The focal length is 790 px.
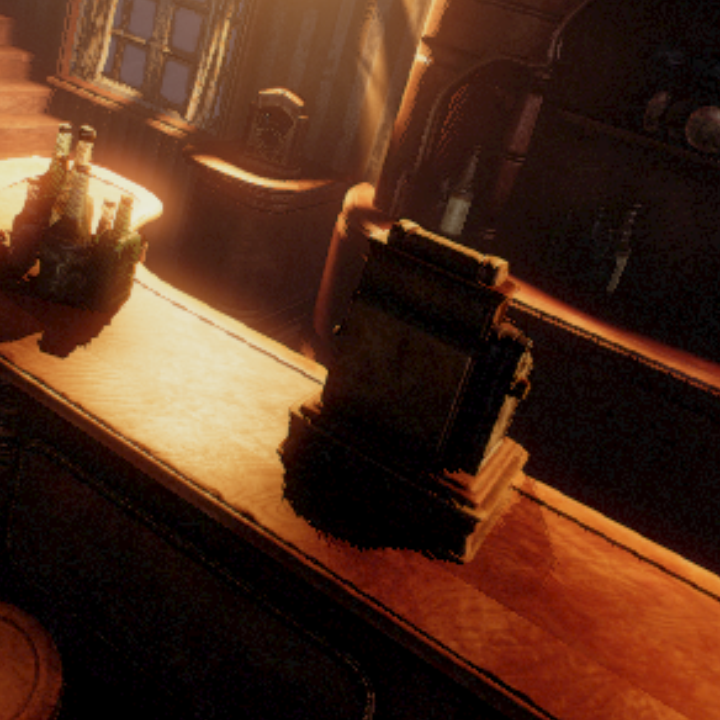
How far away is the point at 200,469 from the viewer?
70.9 inches

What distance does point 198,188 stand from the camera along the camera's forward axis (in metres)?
4.14

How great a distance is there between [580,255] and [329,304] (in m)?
1.28

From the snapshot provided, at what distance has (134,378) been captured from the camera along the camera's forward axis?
6.73ft

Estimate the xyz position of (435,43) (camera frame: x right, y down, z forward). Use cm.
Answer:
(37, -159, 374)

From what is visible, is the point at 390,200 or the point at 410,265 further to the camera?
the point at 390,200

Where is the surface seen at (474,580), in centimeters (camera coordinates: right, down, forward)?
(24, 44, 178)

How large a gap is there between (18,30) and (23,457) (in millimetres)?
4618

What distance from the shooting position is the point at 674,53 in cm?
338

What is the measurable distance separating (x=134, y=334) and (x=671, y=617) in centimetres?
151

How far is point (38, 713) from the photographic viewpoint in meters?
1.55

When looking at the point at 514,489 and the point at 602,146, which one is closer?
the point at 514,489

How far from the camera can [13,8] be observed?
5.44 metres

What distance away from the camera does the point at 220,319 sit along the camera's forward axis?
8.07 ft

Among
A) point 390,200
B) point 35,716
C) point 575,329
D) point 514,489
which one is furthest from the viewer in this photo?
point 390,200

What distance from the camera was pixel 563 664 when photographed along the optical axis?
1.63m

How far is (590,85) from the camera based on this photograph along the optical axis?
3804mm

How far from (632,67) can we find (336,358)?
2704 millimetres

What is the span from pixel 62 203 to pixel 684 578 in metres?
1.93

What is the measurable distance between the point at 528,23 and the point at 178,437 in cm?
269

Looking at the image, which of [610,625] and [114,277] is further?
[114,277]

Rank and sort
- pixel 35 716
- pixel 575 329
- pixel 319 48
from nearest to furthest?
pixel 35 716, pixel 575 329, pixel 319 48

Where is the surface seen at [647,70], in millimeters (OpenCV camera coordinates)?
(1387, -1408, 3671)
